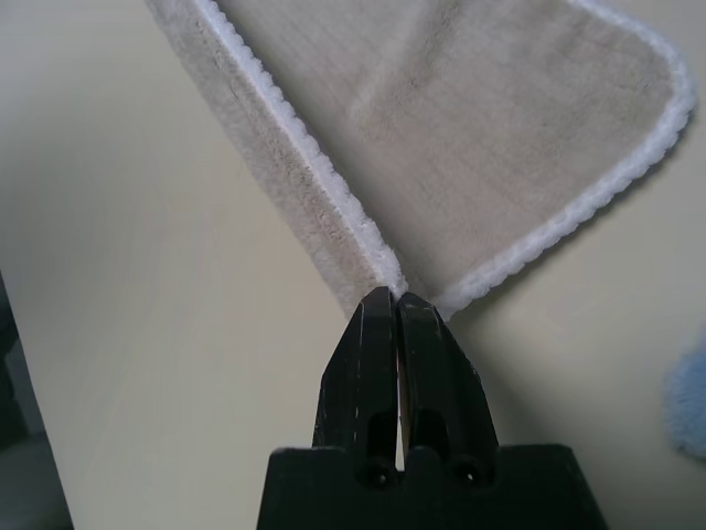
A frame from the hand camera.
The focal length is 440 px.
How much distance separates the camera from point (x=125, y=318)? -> The depth is 22.2 centimeters.
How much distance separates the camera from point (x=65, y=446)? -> The depth is 20.5 centimeters.
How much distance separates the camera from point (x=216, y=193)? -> The depth is 23.6 centimeters.
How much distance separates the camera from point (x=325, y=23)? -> The depth is 25.7 centimeters.
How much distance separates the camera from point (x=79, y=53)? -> The depth is 31.4 centimeters.
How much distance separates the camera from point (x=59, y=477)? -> The depth is 20.0 centimeters.
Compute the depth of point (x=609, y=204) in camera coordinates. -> Depth: 18.4 centimeters.
